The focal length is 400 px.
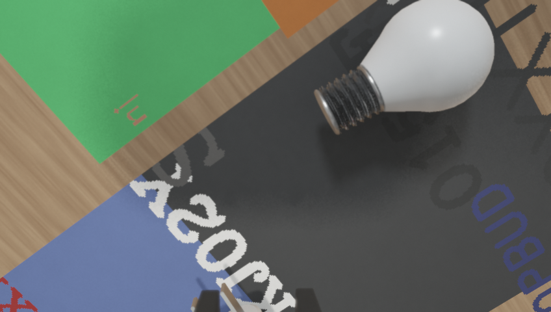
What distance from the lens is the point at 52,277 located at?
6.29 inches

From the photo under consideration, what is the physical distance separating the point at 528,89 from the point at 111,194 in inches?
6.37

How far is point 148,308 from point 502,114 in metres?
0.161

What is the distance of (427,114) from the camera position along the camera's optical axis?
5.84 inches

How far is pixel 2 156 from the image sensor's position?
0.478 feet

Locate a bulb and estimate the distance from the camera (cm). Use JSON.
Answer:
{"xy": [415, 65], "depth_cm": 11.2}

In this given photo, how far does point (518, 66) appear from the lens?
0.476ft

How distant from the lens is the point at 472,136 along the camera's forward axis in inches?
5.96

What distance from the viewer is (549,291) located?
17.2cm

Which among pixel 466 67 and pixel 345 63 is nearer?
pixel 466 67

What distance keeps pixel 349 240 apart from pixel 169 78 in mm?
94

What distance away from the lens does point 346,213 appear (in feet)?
0.518

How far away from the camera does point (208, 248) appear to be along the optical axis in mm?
159

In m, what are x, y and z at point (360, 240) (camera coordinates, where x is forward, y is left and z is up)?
(0.161, -0.035, -0.034)

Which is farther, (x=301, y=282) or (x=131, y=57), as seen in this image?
(x=301, y=282)

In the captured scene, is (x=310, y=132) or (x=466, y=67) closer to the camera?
(x=466, y=67)

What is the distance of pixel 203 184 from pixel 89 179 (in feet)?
0.140

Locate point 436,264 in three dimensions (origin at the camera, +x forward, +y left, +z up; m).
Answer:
(0.166, -0.067, -0.045)
